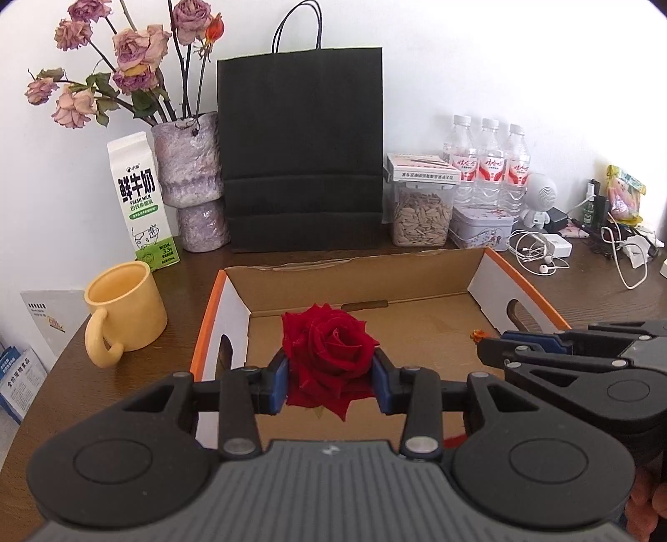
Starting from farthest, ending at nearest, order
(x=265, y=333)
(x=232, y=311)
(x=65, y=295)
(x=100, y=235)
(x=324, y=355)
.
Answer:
(x=65, y=295) > (x=100, y=235) > (x=265, y=333) > (x=232, y=311) > (x=324, y=355)

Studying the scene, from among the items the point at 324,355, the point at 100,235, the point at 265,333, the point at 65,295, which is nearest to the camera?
the point at 324,355

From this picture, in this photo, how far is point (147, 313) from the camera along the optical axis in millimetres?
316

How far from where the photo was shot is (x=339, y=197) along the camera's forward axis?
475 millimetres

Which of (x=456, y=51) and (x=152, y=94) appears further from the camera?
(x=456, y=51)

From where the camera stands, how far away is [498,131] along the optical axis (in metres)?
0.490

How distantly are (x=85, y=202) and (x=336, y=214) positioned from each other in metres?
0.611

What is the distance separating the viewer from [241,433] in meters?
0.063

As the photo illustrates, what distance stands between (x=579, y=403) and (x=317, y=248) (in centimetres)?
46.8

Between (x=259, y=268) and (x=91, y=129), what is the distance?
0.564 metres

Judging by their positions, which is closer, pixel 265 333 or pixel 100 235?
pixel 265 333

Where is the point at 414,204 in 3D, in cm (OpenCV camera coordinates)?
(13.2, -11.7, 47.4)

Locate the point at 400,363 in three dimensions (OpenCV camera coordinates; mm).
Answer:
(70, 86, 302)

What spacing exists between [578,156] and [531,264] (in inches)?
13.95

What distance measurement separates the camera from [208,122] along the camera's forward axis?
416mm

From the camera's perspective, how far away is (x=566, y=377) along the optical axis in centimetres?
9.1

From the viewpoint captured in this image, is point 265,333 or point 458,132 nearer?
point 265,333

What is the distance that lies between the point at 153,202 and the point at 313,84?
0.306 meters

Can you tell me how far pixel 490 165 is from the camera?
0.499m

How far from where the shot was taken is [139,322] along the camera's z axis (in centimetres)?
30.8

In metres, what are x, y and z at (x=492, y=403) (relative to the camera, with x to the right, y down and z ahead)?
(0.044, 0.034, 0.072)

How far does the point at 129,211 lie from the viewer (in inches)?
15.99

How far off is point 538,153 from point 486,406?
2.222 feet
